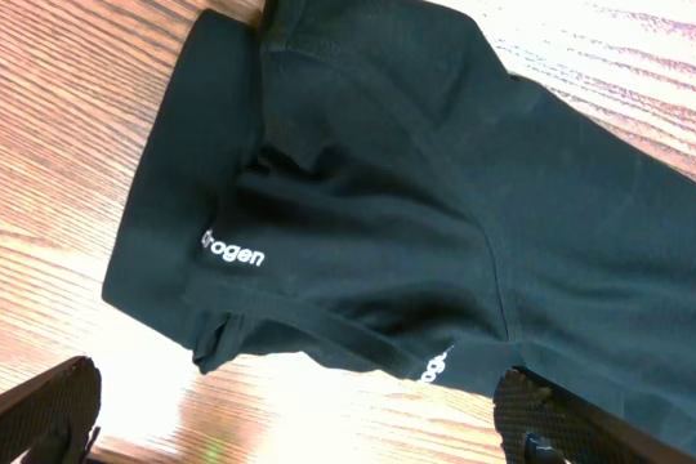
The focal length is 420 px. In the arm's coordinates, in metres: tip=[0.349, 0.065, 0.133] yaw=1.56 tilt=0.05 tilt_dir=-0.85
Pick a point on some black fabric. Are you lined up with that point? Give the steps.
Black fabric: at (429, 218)
Spot straight below the gripper: (308, 171)
Error right in the picture ≈ 0.065 m
Error up in the picture ≈ -0.021 m
Picture right, in the arm's axes = (cos(yaw), sin(yaw)) = (cos(1.56), sin(1.56)) = (0.011, 1.000)
Picture up, in the arm's axes = (-sin(yaw), cos(yaw)) = (-1.000, 0.011)
Move = error right × picture right + error up × picture up = 0.065 × (0.011, 1.000) + (-0.021) × (-1.000, 0.011) = (0.022, 0.065) m
New position = tip + move = (0.349, 0.065) + (0.022, 0.065) = (0.371, 0.130) m
Distance to move = √(0.022² + 0.065²) = 0.069 m
Lined up (within 0.02 m)? 0.069 ≥ 0.02, so no
